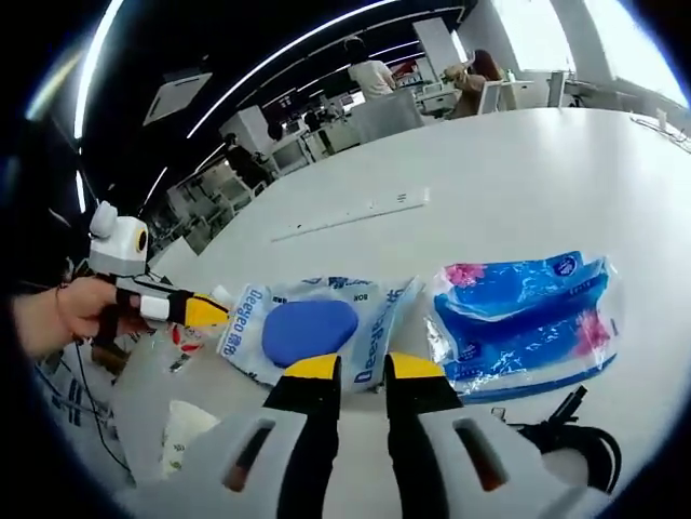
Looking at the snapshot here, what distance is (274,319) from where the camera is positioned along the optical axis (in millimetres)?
227

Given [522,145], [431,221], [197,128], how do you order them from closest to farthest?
[431,221], [522,145], [197,128]

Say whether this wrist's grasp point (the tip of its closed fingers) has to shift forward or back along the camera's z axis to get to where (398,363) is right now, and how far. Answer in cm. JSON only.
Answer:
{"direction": "back", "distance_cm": 3.5}

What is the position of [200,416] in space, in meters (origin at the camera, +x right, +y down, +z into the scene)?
(-0.149, 0.156, 0.131)

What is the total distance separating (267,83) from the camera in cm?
397.0

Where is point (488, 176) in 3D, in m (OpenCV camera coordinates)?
(0.199, -0.114, 0.294)

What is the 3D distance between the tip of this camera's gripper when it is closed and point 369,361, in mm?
18

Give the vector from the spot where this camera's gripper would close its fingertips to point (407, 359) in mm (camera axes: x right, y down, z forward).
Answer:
(12, -5, -31)

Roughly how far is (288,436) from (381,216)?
305mm

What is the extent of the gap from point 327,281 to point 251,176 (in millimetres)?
3356

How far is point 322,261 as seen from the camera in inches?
11.88

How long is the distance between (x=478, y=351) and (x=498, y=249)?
11.3 centimetres

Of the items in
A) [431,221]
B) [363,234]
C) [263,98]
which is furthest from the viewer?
[263,98]

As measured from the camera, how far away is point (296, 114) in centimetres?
302.4

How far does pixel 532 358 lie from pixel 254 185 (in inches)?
135.84

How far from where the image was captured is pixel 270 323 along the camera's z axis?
0.224 metres

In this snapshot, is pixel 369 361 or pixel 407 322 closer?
pixel 369 361

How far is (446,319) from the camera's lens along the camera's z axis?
13.2 cm

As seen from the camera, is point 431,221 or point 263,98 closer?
point 431,221

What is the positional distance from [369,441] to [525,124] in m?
0.723

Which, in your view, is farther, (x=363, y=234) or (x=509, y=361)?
(x=363, y=234)

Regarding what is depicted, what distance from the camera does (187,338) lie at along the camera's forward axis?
9.08 inches

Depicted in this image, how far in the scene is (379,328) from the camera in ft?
0.501

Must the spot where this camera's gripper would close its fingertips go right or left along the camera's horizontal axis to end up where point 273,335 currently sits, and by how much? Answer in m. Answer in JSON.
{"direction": "left", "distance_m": 0.096}

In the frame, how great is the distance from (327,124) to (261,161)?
2226mm

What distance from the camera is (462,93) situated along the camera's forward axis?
1.313 metres

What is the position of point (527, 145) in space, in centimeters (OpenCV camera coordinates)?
(34.1, -21.4, 32.8)
